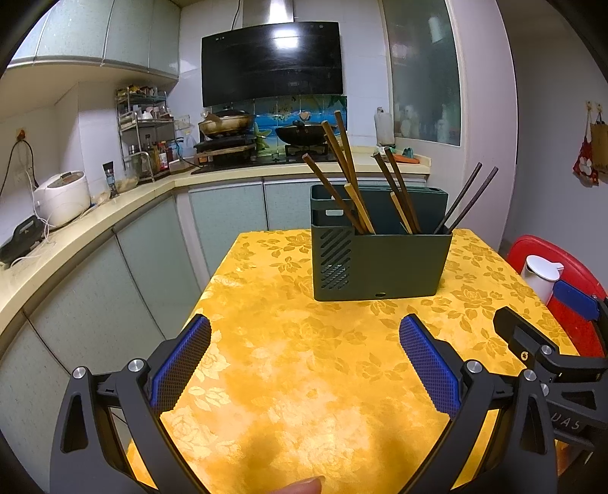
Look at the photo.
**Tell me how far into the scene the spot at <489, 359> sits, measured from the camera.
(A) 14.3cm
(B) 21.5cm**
B

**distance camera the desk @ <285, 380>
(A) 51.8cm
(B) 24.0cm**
B

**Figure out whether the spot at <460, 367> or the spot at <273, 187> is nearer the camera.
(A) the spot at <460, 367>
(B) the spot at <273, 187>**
A

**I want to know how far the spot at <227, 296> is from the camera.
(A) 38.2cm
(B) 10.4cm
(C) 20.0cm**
A

